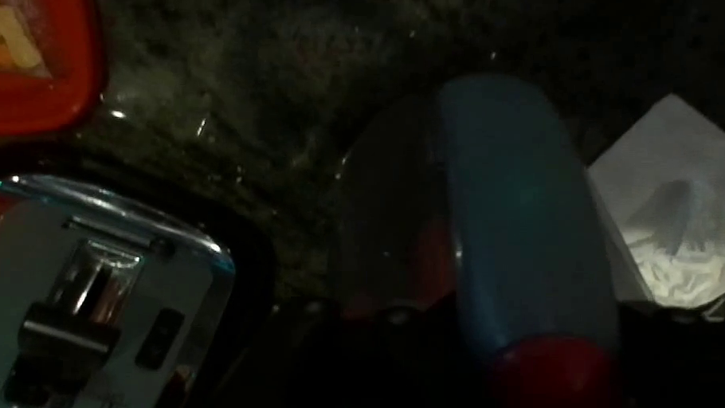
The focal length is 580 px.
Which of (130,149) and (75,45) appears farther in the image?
(130,149)

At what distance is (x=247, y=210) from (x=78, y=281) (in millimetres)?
114

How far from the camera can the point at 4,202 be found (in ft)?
0.992

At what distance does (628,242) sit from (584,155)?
0.243ft

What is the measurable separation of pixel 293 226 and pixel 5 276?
0.164 metres

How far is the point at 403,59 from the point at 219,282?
6.32 inches

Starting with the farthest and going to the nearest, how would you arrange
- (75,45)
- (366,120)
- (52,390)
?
(366,120) > (75,45) > (52,390)

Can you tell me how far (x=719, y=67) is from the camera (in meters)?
0.315

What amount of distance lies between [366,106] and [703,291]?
0.255 meters

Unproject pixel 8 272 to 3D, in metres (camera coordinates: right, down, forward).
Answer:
(-0.164, 0.032, 0.281)

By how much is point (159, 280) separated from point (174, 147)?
84 millimetres

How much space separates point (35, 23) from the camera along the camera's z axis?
29.6 cm

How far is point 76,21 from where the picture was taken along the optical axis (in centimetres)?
29.6

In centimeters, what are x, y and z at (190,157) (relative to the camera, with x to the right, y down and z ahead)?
(-10.3, -2.8, 36.0)

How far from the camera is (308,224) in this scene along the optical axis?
1.275 ft

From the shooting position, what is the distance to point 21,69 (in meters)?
0.307

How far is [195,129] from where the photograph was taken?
348 mm

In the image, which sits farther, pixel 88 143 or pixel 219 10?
pixel 88 143

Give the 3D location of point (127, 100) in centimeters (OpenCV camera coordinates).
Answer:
(-13.1, -5.8, 33.7)

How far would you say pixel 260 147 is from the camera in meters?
0.354

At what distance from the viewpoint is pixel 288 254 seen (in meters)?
0.405

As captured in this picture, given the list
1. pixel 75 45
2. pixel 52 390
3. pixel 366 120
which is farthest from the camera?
pixel 366 120

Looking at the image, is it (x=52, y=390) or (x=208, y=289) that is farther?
(x=208, y=289)
